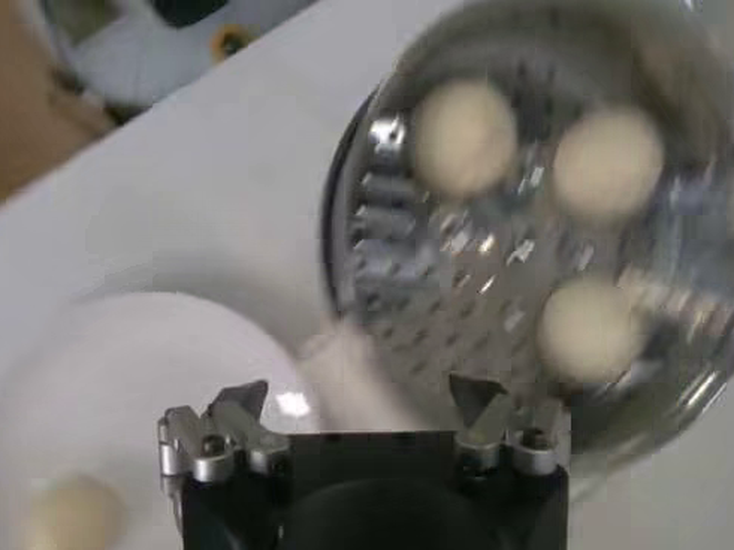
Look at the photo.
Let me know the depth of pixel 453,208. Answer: 362 millimeters.
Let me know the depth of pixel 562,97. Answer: 378 millimeters.
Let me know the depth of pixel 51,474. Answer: 442 millimeters.
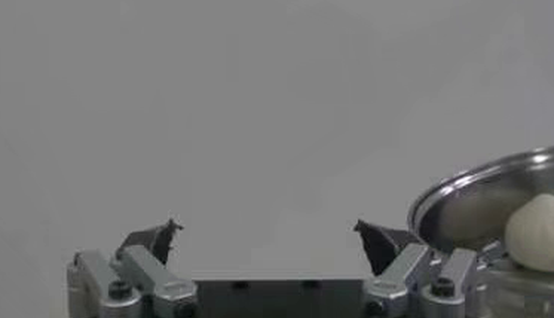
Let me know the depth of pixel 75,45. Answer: 587 millimeters.
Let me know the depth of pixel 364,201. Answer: 662 millimeters.
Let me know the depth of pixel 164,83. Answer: 607 millimeters.
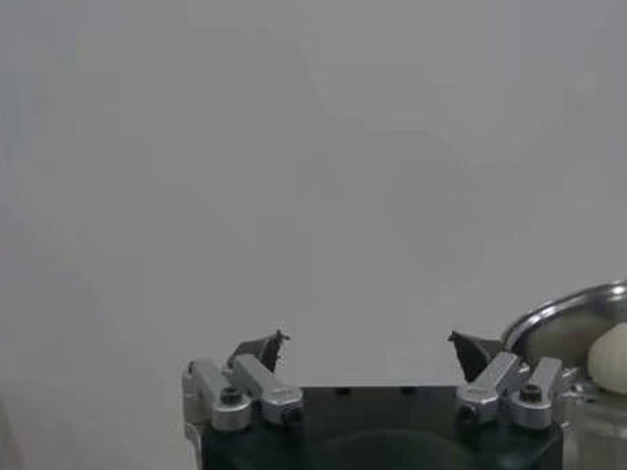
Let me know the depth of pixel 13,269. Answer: 673 millimeters.
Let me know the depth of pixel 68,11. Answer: 617 millimeters.
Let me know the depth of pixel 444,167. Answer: 609 millimeters.
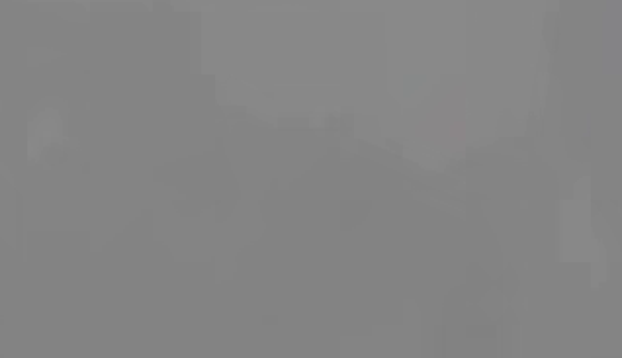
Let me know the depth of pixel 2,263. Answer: 593 millimeters.
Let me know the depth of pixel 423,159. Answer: 643 millimeters.
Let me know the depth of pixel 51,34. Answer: 600 millimeters.
